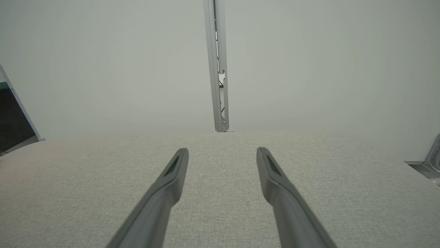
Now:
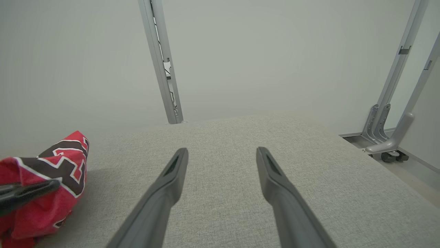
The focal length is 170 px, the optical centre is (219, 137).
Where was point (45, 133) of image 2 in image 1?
[111, 128]
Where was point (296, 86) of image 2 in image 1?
[351, 105]
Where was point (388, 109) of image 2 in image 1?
out of view
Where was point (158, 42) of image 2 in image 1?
[217, 57]
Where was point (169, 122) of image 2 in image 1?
[216, 130]
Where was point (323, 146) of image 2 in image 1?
[390, 172]
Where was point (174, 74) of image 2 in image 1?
[226, 86]
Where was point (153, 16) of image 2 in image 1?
[215, 30]
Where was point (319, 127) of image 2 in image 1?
[383, 152]
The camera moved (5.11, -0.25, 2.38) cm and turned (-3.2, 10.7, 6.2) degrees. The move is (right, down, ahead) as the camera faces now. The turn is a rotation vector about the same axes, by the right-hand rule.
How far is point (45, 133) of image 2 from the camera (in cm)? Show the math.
Same point in image 1: (111, 128)
Lens distortion: too large to triangulate
Estimated depth ≈ 68.9 cm
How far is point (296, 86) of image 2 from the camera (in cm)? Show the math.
Same point in image 1: (351, 105)
Lens distortion: small
Corrected for the turn = (351, 105) rotated by (3.2, -10.7, -6.2) degrees = (303, 88)
Disparity in x = 303 - 296 = 7 px, too small to triangulate
Estimated depth ≈ 74.1 cm
